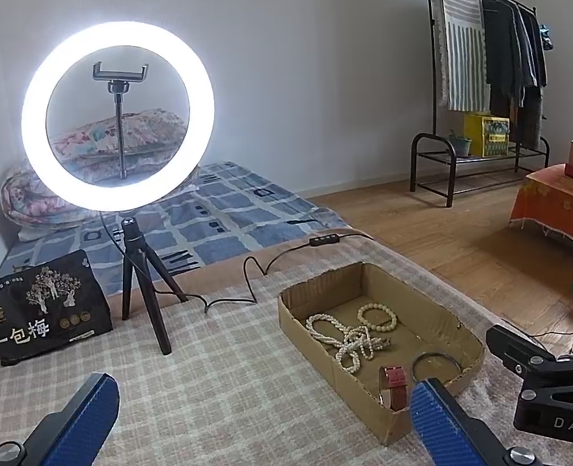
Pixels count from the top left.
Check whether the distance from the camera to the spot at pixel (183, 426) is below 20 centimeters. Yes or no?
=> No.
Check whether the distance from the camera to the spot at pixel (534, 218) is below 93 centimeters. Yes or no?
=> No.
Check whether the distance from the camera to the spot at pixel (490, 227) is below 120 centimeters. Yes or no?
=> No.
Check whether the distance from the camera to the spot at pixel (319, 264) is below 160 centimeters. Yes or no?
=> Yes.
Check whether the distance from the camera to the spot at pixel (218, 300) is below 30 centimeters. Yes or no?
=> No.
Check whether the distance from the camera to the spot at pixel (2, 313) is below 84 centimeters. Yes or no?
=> Yes.
